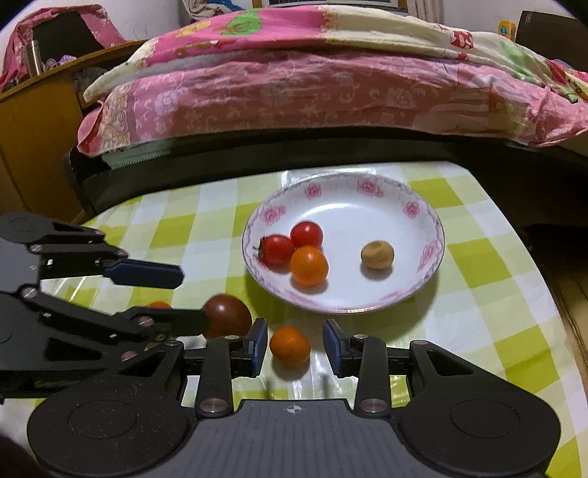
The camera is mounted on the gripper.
the point at x=364, y=296 distance to camera: 215 mm
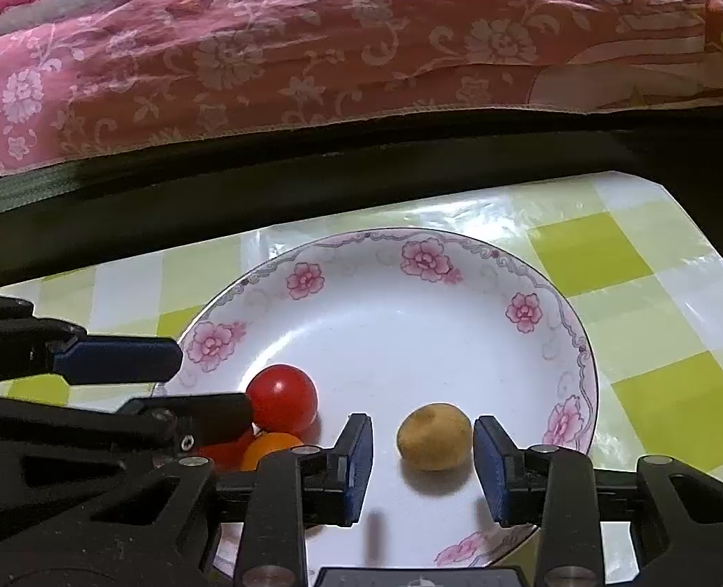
the point at x=286, y=323 distance to camera: 256 mm
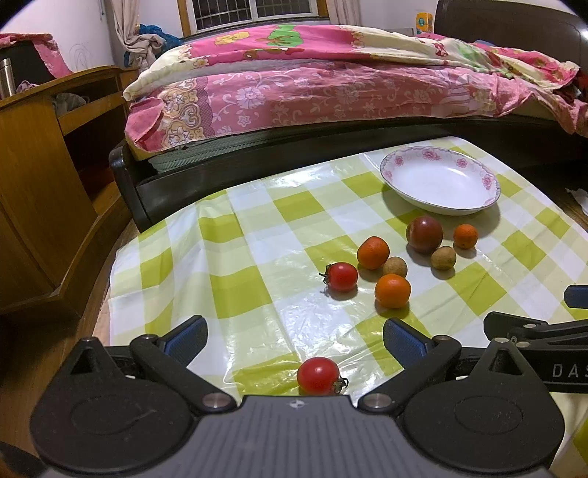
the point at x=365, y=257 distance to camera: 261 mm
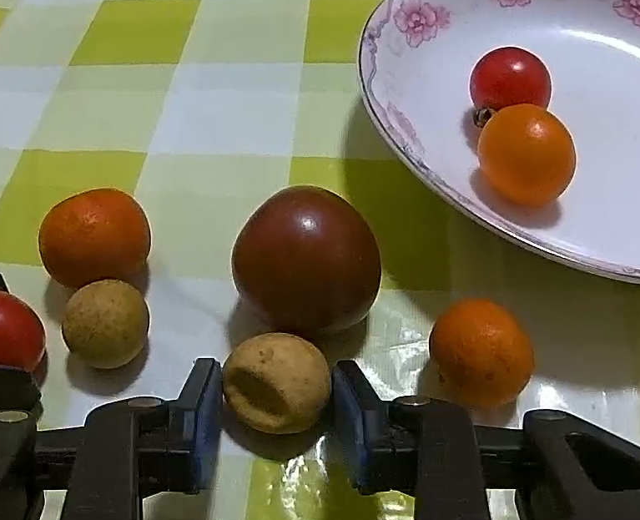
the point at x=196, y=252 distance to camera: 201 mm
